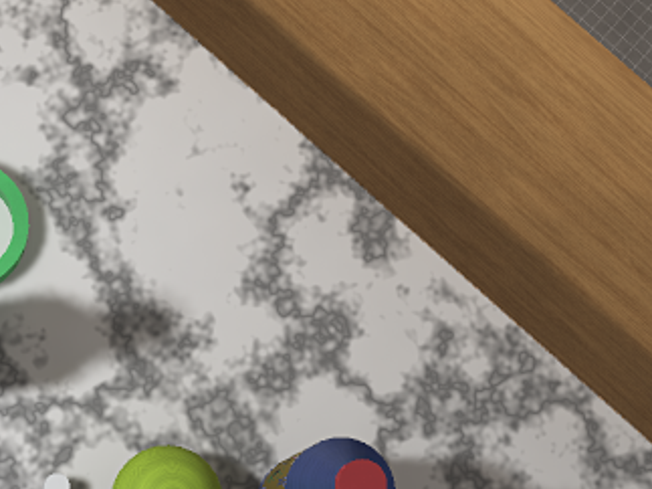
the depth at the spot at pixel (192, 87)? 126 cm
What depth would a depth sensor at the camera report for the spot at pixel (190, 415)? 120 cm
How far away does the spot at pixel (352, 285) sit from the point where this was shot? 125 cm
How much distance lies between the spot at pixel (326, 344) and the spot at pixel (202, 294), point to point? 10 cm
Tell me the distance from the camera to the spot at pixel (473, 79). 128 cm
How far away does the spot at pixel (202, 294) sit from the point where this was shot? 122 cm
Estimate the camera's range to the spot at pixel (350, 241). 126 cm
